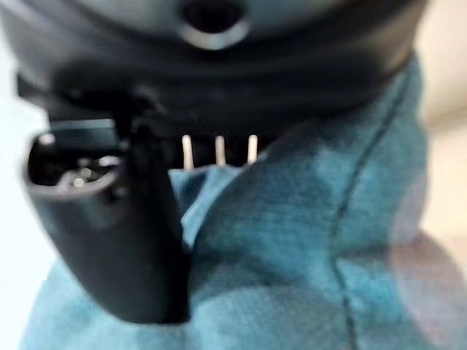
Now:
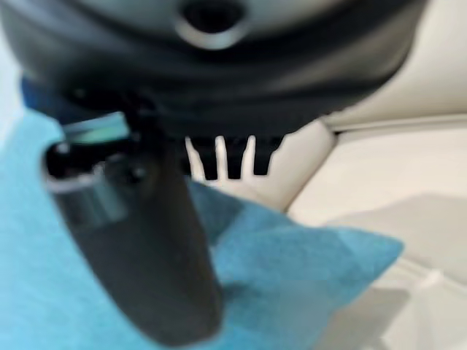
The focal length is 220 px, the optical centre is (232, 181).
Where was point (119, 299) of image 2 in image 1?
on the gripper
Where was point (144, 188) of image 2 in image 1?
on the gripper
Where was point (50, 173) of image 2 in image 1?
on the gripper
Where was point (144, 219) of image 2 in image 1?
on the gripper
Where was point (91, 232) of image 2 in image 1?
on the gripper
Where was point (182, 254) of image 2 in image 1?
on the gripper
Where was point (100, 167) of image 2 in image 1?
on the gripper
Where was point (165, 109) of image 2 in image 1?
on the gripper
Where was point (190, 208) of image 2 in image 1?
on the gripper
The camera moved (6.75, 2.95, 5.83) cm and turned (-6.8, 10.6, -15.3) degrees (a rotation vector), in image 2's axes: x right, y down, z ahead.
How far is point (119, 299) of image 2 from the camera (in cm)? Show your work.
Match in image 1: it moves with the camera, so can't triangulate
Depth by eye ≈ 7.6 cm
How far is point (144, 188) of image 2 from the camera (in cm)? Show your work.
Match in image 1: it moves with the camera, so can't triangulate
Depth by eye ≈ 6.0 cm
